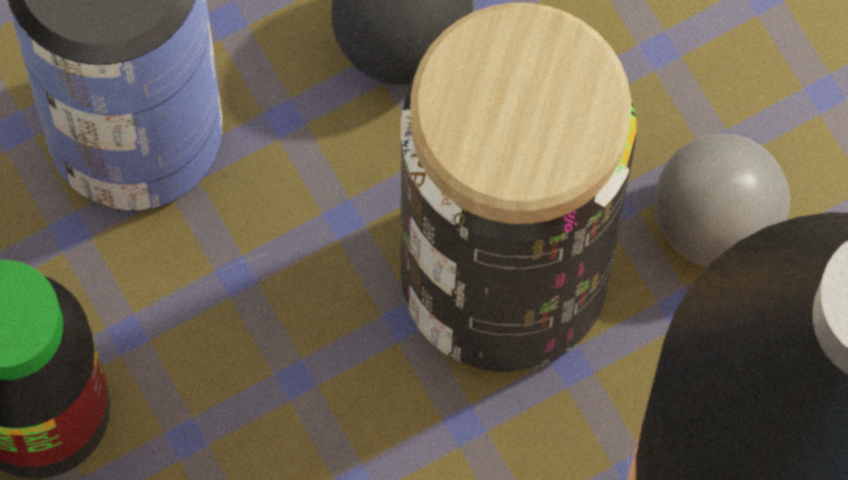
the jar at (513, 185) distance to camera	0.928 m
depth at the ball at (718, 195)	1.048 m
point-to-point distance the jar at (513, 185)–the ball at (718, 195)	0.136 m
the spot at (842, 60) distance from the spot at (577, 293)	0.143 m
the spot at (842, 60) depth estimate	1.103 m
